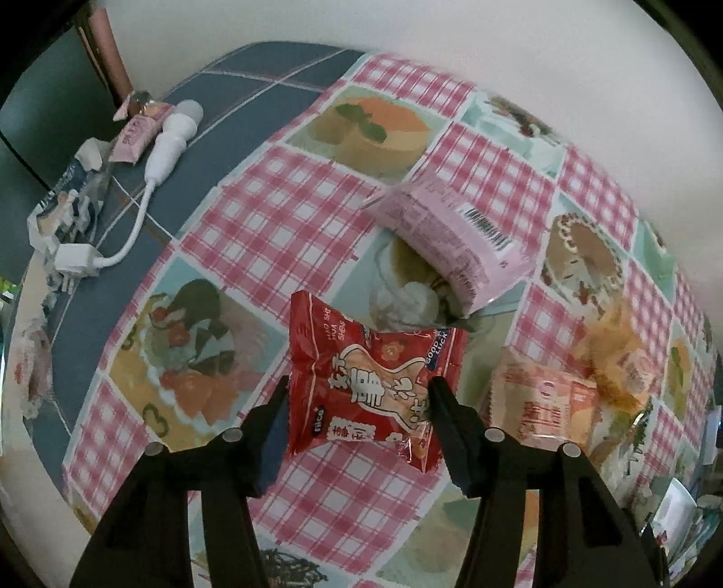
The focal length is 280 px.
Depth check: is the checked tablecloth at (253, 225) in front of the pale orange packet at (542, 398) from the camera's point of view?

No

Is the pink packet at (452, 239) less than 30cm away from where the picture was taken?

Yes

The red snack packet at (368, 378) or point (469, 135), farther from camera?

Point (469, 135)

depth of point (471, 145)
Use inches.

About 8.5in

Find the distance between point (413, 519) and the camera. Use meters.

About 0.137m

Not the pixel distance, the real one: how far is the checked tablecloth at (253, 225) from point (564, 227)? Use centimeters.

About 27.1cm

